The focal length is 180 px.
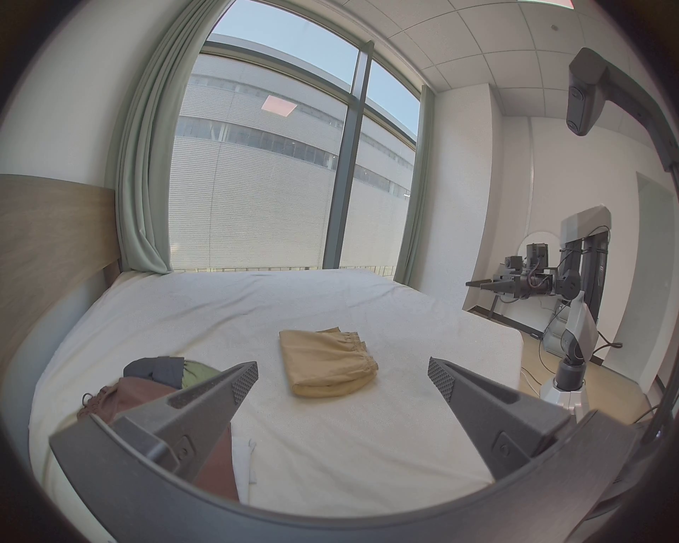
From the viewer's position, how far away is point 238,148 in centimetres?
101.5

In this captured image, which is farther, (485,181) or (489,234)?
(489,234)

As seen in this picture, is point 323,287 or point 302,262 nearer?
point 323,287

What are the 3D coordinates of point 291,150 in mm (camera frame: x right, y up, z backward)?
(-375, 953, -1250)

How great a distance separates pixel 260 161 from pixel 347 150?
767mm

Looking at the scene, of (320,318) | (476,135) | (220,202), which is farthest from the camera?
(476,135)

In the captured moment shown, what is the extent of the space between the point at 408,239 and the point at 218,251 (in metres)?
1.889

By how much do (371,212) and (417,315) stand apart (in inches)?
48.93

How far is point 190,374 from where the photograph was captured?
11.73 inches

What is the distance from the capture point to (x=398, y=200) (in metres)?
2.025

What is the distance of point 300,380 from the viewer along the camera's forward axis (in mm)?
366

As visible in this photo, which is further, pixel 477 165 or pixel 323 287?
pixel 477 165

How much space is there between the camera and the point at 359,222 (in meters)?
1.768

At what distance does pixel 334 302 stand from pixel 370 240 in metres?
1.161

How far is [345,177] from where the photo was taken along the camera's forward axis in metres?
1.487

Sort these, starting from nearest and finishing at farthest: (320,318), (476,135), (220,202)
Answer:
1. (320,318)
2. (220,202)
3. (476,135)

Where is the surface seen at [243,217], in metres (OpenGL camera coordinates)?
(-0.685, 0.391, -1.195)

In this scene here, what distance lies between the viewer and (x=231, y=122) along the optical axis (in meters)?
0.920

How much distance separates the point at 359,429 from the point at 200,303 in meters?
0.724

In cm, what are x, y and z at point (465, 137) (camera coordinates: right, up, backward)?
(146.0, 155.7, -154.9)

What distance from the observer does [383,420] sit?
333 millimetres

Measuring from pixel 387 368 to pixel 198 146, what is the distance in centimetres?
155.8

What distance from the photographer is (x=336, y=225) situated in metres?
1.605
